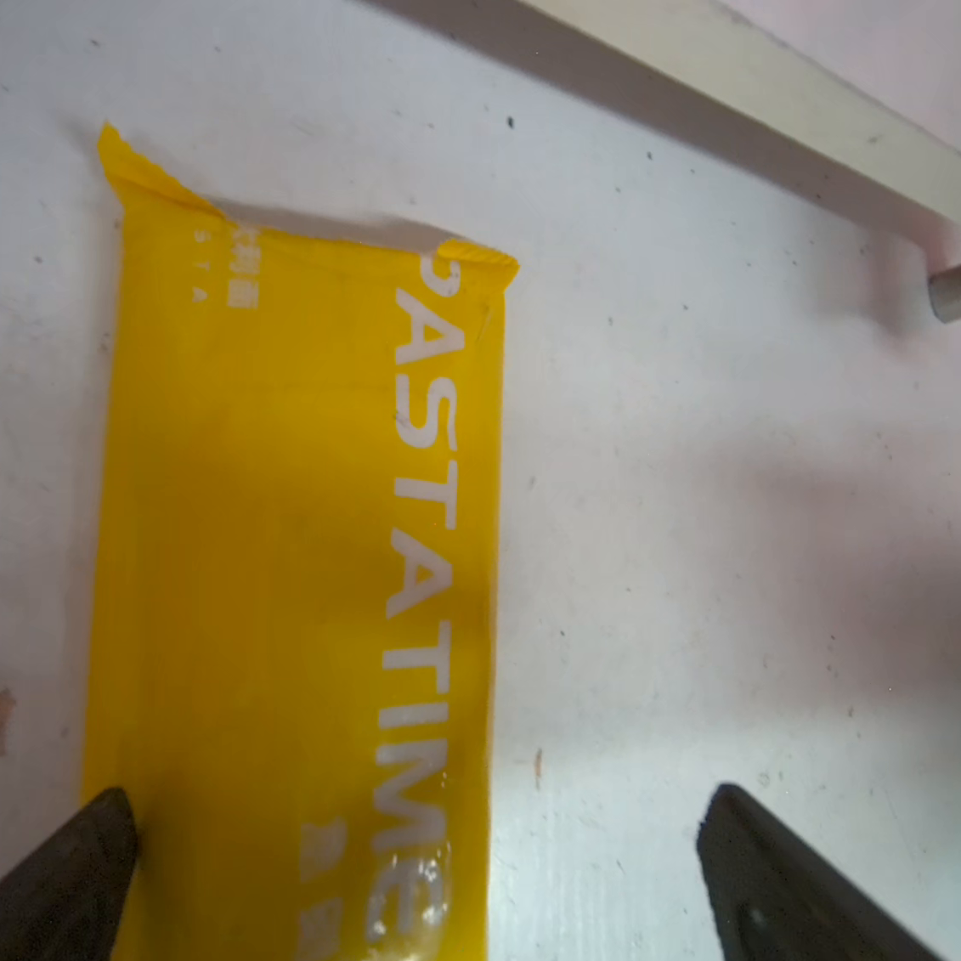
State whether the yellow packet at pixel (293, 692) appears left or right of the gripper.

left

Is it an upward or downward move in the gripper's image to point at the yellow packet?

up

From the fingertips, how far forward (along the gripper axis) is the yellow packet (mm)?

13 mm

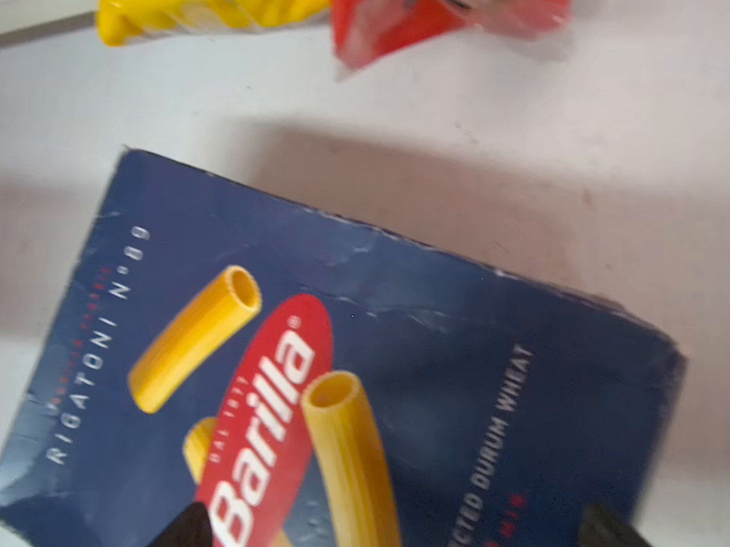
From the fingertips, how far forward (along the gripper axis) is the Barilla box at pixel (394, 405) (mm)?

33 mm

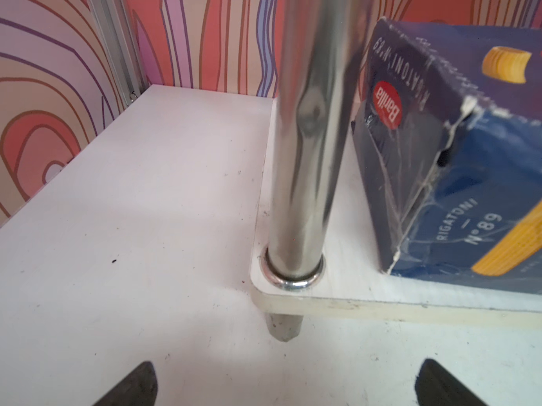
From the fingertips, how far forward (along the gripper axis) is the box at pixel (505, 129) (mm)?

16 mm

